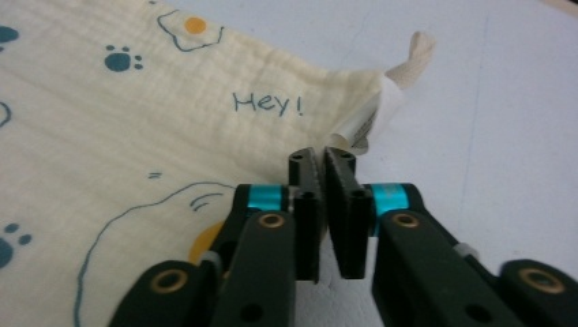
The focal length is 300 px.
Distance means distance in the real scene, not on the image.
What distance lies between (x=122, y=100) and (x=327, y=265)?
101mm

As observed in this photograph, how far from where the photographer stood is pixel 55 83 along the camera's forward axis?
11.7cm

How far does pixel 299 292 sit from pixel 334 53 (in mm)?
115

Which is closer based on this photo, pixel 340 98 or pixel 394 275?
pixel 394 275

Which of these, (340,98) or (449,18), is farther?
(449,18)

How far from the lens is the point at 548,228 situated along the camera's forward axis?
4.96 inches

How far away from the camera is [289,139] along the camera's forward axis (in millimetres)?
123

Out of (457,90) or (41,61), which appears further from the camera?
(457,90)

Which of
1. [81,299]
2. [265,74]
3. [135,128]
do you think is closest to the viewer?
[81,299]

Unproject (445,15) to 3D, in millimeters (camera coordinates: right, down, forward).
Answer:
(99, -94, 186)

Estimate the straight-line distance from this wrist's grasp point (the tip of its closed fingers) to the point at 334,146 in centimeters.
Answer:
1.5

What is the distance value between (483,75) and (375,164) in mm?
101

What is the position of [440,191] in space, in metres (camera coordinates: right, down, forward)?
(0.065, 0.012, 0.125)

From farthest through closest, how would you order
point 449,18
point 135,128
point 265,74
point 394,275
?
point 449,18, point 265,74, point 135,128, point 394,275

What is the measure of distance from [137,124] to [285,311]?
9.8 centimetres

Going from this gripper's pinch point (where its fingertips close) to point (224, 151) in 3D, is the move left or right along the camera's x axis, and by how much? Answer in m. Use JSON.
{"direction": "left", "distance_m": 0.034}

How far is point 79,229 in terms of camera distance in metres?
0.094

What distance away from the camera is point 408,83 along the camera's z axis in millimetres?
150

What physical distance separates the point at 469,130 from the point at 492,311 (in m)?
0.120

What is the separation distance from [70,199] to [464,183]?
15.3 cm

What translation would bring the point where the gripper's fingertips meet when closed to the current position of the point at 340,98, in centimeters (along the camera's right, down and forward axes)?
(1.4, -3.5, 1.7)

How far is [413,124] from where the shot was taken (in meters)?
0.140

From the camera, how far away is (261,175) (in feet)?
0.374

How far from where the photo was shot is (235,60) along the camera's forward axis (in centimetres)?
13.8

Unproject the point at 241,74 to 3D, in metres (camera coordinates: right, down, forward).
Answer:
(-0.021, -0.041, 0.135)

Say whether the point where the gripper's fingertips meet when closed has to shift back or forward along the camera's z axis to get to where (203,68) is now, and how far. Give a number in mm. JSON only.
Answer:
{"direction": "forward", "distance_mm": 21}

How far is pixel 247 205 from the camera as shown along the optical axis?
79 millimetres
